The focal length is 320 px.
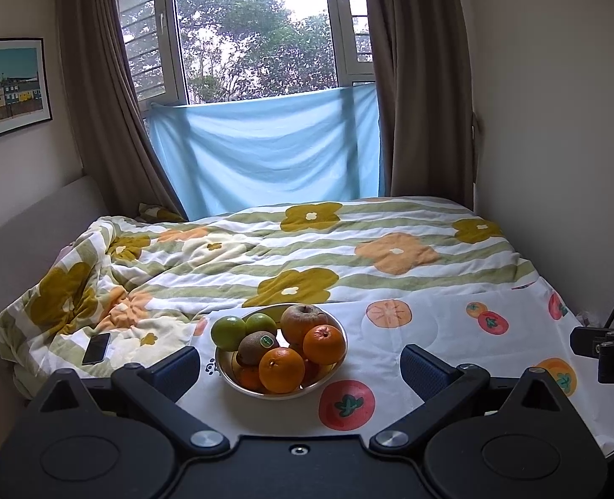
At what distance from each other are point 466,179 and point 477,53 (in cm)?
70.0

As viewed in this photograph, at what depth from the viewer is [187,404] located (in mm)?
391

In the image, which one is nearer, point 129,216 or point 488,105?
point 488,105

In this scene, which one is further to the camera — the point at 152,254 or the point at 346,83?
the point at 346,83

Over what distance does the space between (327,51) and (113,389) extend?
1813 millimetres

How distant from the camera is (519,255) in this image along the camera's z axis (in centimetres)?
92.1

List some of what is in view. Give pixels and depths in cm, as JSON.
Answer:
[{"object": "dark phone", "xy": [97, 348], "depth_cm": 75.4}, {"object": "blue sheet", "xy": [263, 154], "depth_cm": 169.8}, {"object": "flowered quilt", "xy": [305, 255], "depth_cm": 111.6}, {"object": "fruit-print cloth", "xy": [431, 335], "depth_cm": 47.4}, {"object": "kiwi", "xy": [257, 346], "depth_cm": 41.4}, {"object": "metal bowl", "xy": [333, 369], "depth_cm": 39.7}]

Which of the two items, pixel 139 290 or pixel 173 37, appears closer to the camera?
pixel 139 290

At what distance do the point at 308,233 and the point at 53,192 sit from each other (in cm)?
130.4

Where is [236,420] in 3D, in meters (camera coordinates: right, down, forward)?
(-0.094, 0.227, 0.367)

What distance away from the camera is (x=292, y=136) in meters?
1.665

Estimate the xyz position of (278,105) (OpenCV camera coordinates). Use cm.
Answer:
(-14.9, -78.9, 158.3)

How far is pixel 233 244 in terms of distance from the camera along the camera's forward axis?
1.251 m

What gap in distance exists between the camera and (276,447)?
0.057m

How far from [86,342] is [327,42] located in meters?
1.769

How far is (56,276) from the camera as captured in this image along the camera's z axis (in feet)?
2.559

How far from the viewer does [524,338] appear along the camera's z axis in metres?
0.429

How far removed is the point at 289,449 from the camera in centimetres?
5.8
